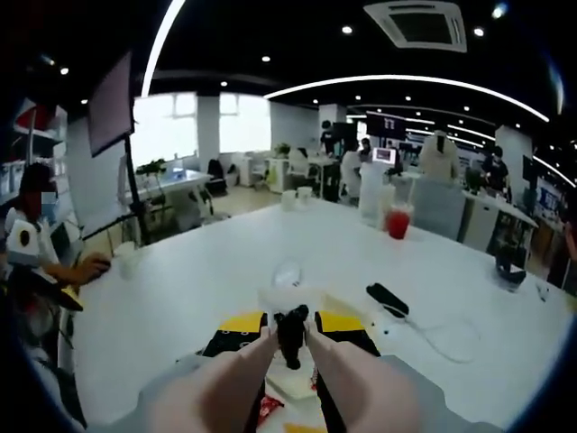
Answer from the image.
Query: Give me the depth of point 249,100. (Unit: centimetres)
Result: Approximately 463.3 cm
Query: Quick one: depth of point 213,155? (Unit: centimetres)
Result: Approximately 451.4 cm
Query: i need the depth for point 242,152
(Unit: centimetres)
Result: Approximately 499.3 cm
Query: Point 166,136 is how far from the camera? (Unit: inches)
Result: Approximately 136.6 in
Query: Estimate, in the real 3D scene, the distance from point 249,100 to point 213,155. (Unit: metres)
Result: Approximately 1.980 m
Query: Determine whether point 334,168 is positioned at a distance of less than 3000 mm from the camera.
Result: Nope
